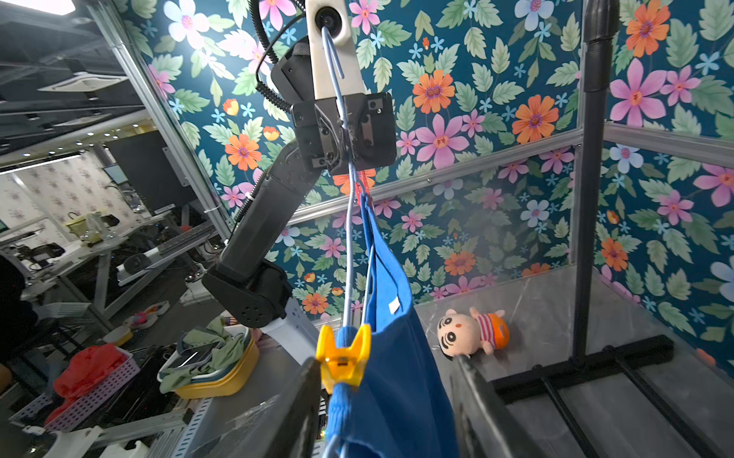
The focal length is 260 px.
Which way must you shift to be aligned with the yellow clothespin: left or right?
Left.
